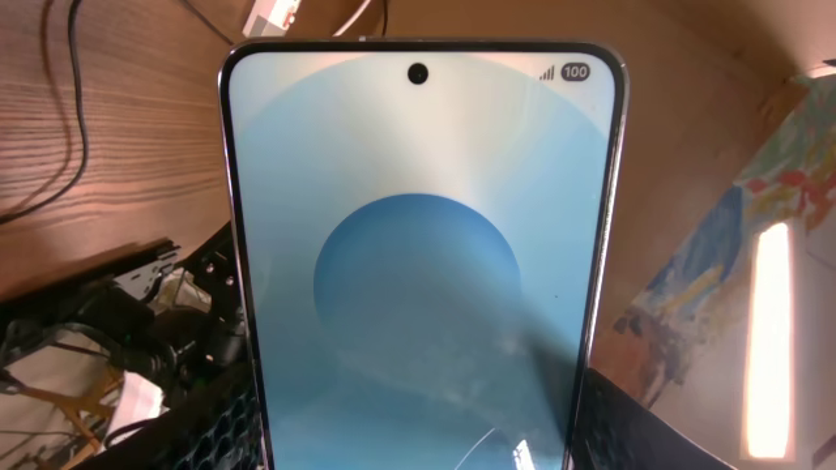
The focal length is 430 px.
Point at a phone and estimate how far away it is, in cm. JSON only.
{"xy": [422, 152], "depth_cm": 7.6}
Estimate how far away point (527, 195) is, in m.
0.078
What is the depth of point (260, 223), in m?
0.081
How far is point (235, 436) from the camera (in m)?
0.081
